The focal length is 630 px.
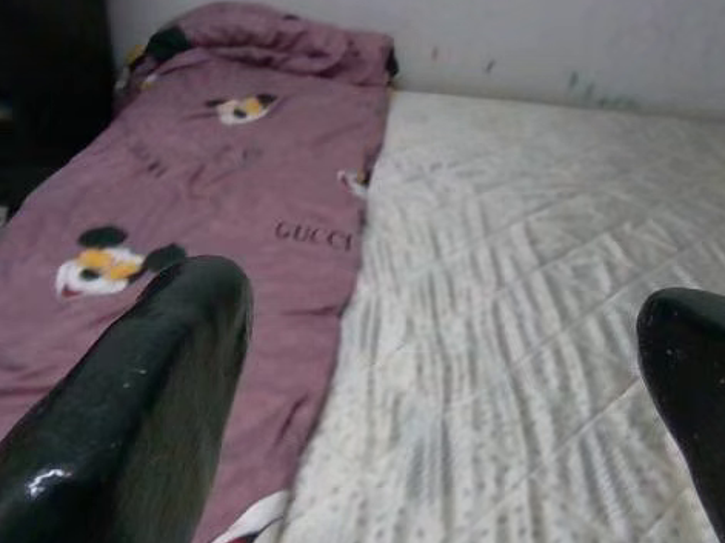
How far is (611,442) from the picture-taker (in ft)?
1.765

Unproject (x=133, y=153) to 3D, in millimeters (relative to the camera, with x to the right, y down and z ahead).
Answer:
(-325, -169, 914)

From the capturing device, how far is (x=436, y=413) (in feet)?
1.850

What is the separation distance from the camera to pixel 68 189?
841 millimetres

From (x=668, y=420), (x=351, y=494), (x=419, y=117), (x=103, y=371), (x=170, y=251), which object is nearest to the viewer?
(x=103, y=371)

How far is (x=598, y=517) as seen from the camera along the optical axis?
47.7 centimetres

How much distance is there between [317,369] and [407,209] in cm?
35.7

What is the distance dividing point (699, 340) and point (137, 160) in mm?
908

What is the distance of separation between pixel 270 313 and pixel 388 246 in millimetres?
207

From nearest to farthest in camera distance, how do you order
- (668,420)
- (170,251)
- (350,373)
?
(668,420) < (350,373) < (170,251)

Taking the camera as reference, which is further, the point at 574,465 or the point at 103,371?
the point at 574,465

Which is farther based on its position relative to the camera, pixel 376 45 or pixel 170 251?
pixel 376 45

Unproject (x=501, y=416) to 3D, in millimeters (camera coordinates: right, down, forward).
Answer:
(126, 131, 561)

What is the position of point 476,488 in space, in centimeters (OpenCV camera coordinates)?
(9.1, 17.4, 49.7)

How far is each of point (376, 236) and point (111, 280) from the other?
1.041 feet

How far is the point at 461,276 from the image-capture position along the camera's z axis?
745 mm

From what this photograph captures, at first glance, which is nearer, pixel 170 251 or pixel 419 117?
pixel 170 251

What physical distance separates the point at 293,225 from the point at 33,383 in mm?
338

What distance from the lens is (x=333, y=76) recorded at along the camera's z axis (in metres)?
1.198

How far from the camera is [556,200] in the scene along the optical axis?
92.3 cm

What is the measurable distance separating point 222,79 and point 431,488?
0.908m

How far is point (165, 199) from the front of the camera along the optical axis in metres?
0.830

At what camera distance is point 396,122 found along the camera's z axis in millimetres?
1149
